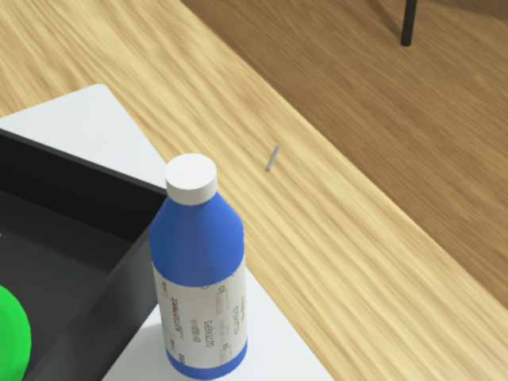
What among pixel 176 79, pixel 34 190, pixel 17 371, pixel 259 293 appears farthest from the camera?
pixel 176 79

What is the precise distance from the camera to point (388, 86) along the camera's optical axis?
6.895 feet

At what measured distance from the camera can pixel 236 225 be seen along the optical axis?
0.520 m

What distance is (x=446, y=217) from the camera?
1.787 m

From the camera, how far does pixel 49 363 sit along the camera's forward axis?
518mm

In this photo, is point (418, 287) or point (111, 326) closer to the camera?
point (111, 326)

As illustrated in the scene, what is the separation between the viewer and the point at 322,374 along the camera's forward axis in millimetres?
594

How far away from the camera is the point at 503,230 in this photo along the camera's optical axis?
1758 millimetres

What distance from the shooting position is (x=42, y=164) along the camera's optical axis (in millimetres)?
668

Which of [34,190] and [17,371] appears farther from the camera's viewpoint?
[34,190]

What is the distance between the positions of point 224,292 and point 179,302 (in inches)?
1.14

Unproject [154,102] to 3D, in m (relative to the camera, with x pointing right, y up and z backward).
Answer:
(-0.096, 0.084, -0.812)

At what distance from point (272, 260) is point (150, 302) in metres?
0.105

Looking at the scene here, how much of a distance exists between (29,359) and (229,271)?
0.181 m

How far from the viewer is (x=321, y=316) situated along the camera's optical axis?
631mm

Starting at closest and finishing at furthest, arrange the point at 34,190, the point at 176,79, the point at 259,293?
the point at 259,293 → the point at 34,190 → the point at 176,79

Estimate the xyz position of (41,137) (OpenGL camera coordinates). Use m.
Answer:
(-0.195, 0.049, -0.777)

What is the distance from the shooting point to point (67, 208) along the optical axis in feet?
2.272

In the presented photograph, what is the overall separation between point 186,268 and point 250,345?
130 millimetres

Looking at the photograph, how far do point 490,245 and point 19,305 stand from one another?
4.238 ft

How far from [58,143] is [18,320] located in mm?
212

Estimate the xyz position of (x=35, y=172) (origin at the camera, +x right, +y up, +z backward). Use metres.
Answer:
(-0.176, 0.014, -0.680)

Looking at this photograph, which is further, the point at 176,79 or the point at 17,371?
the point at 176,79
